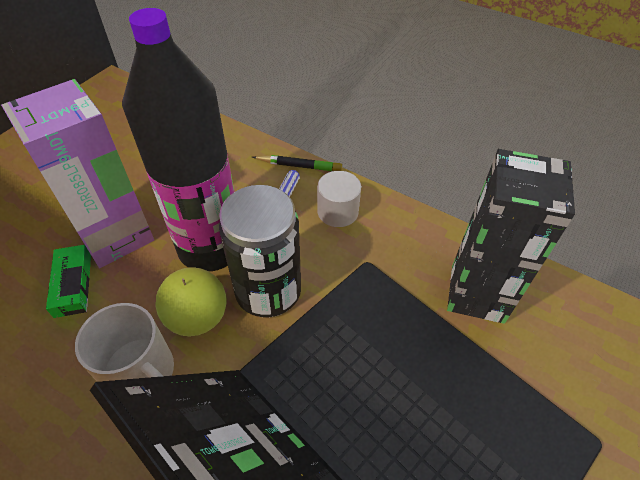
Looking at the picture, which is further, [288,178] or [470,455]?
[288,178]

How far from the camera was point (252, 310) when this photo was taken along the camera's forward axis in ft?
1.87

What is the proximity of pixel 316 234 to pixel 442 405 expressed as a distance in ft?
0.89

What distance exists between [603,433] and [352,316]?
0.29 m

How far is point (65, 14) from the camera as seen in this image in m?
0.79

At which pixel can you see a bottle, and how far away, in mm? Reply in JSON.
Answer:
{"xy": [178, 140], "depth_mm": 455}

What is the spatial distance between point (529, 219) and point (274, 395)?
1.010 feet

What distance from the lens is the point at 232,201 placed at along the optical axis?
49.7 cm

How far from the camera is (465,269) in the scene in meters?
0.52

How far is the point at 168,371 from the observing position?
528mm

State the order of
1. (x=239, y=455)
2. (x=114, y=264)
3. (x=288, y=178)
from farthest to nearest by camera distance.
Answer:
(x=288, y=178) → (x=114, y=264) → (x=239, y=455)

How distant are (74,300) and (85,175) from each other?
151mm

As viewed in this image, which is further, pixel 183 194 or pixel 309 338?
pixel 309 338

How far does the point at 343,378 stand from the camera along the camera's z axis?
0.53 m

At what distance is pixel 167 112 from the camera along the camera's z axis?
436 millimetres

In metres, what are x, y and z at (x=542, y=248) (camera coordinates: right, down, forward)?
(0.213, 0.008, 0.468)

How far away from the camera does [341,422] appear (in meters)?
0.50

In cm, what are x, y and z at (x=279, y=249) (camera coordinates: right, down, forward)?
(-4.0, 0.9, 48.4)
